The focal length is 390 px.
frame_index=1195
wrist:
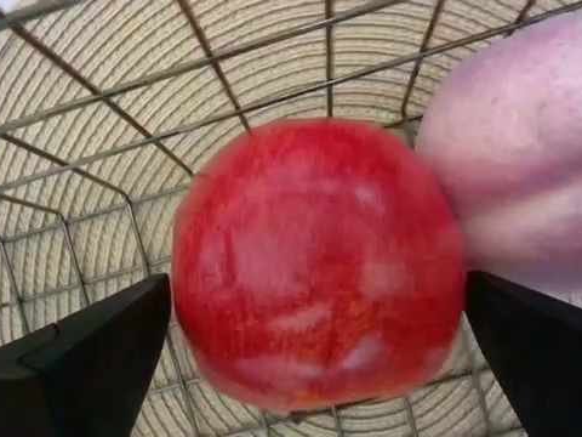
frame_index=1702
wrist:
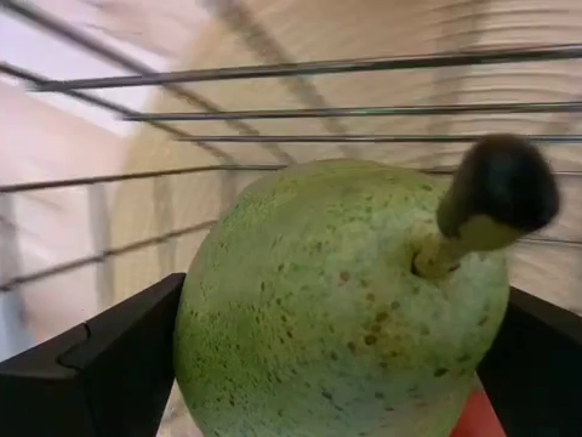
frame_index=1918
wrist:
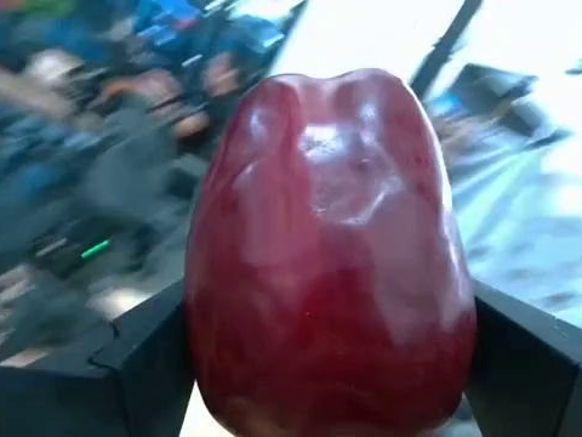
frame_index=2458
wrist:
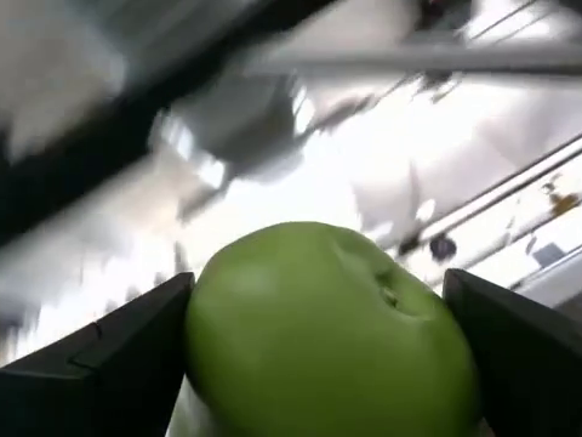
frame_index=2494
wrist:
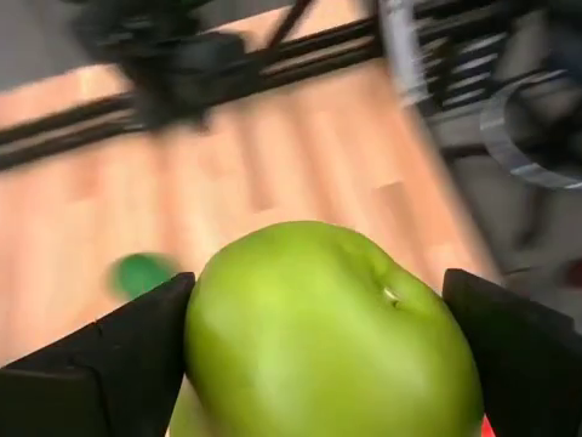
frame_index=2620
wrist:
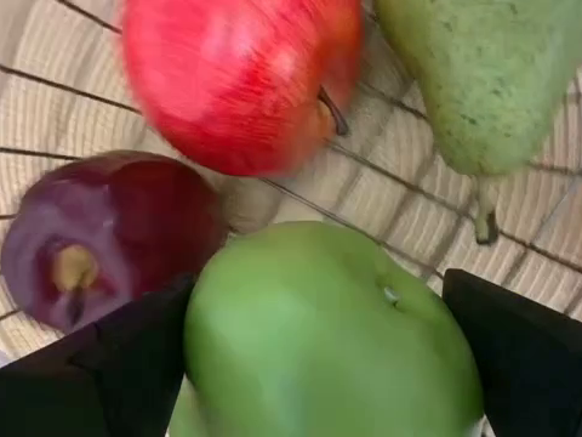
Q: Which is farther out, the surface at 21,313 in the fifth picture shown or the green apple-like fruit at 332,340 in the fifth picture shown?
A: surface at 21,313 in the fifth picture shown
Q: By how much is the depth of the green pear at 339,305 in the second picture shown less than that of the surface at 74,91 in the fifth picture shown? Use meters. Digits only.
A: 0.645
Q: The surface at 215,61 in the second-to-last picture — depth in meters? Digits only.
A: 0.331
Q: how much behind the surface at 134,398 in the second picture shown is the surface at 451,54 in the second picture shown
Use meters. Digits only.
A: 0.067
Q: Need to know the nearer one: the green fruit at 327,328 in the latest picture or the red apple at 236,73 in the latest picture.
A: green fruit
